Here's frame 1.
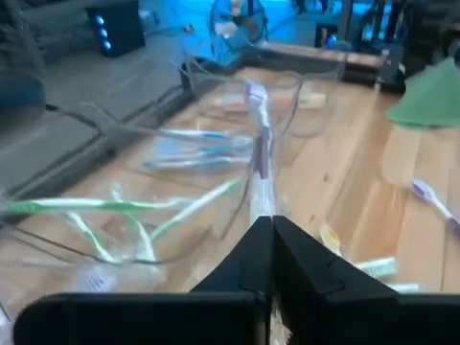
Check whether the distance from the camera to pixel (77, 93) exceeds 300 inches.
no
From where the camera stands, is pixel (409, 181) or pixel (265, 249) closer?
Pixel (265, 249) sits closer.
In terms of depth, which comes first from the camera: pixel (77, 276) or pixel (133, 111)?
Pretty sure it's pixel (77, 276).
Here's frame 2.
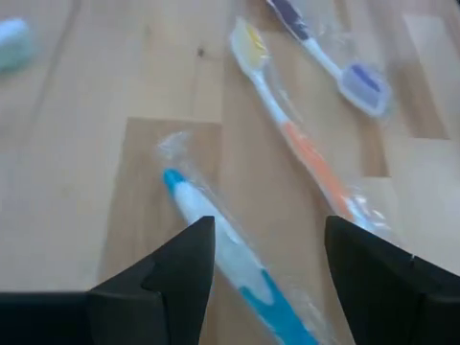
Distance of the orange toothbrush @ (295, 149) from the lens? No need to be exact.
Around 6 inches.
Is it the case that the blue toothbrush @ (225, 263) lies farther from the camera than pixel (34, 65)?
no
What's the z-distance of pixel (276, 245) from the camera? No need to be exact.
Roughly 5 inches.
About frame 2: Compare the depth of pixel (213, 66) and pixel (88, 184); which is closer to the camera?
Pixel (88, 184) is closer to the camera.
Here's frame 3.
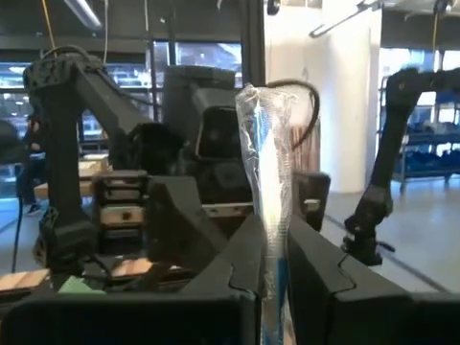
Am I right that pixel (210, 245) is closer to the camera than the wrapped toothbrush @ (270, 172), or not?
no
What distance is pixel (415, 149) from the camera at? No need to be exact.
I'd say 175 inches.
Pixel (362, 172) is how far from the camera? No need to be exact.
166 inches from the camera.
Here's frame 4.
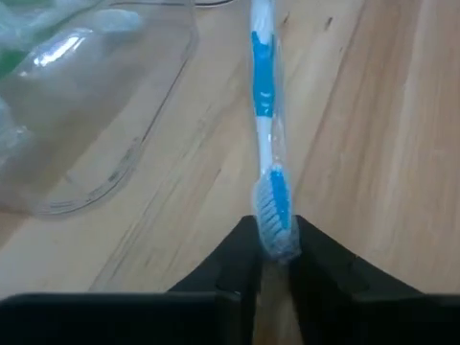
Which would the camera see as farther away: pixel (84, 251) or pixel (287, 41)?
Farther: pixel (287, 41)
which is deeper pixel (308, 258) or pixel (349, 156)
Looks like pixel (349, 156).
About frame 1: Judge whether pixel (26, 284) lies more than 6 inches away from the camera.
yes
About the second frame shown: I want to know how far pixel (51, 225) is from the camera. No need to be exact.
Estimated at 5 inches.
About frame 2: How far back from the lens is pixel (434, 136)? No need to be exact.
7 inches or so.
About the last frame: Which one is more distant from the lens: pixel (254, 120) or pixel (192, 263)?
pixel (254, 120)
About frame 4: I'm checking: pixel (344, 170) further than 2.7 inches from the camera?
yes
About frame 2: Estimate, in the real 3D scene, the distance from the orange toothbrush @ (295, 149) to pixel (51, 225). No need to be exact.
Just about 4 inches.
